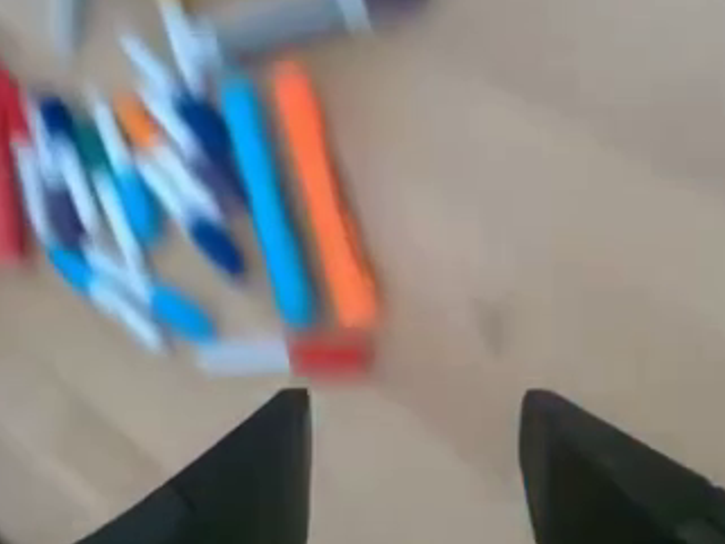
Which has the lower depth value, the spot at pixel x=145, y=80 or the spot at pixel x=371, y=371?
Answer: spot at pixel x=371, y=371
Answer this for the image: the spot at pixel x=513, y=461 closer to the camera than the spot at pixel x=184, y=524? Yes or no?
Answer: no
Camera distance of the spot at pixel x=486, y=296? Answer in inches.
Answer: 12.3
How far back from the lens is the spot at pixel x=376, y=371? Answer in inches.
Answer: 12.8
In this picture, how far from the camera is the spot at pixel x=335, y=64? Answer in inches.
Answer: 13.8
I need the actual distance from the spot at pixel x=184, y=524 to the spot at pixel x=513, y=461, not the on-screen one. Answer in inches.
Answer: 10.1
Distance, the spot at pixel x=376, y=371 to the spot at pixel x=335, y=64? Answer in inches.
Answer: 5.8
